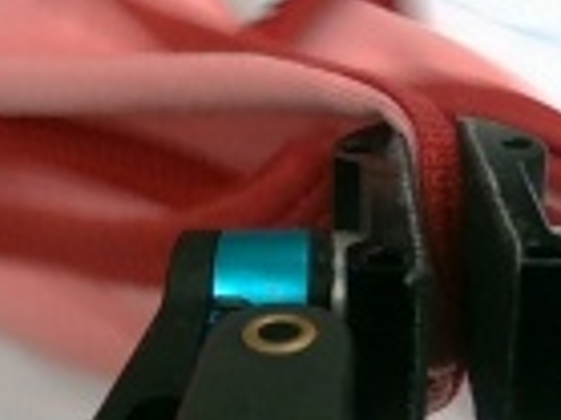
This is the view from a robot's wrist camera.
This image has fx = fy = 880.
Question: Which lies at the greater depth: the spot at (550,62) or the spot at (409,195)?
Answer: The more distant is the spot at (550,62).

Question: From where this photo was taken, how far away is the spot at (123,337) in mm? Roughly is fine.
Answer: That's 169 mm.

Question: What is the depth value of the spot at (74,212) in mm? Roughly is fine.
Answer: 156 mm or so.

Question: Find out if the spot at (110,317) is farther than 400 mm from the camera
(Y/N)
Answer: N

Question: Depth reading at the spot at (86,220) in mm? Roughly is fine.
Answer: 156 mm.

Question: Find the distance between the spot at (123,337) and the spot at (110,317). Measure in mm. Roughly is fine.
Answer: The distance is about 4 mm.

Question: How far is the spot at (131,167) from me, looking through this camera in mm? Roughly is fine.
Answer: The depth is 151 mm.

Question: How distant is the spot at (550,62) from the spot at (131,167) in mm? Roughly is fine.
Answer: Best guess: 122 mm.

